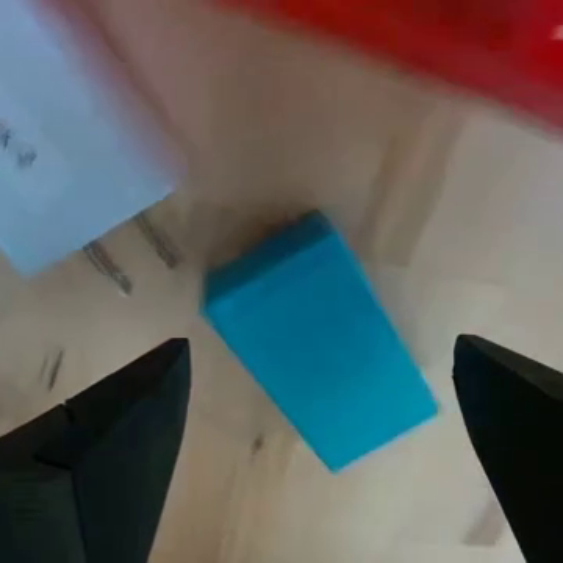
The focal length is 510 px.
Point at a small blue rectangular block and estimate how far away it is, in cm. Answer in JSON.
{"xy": [293, 310], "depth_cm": 11.5}
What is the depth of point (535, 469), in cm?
7.9
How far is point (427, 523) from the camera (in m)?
0.180
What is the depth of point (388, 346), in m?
0.122
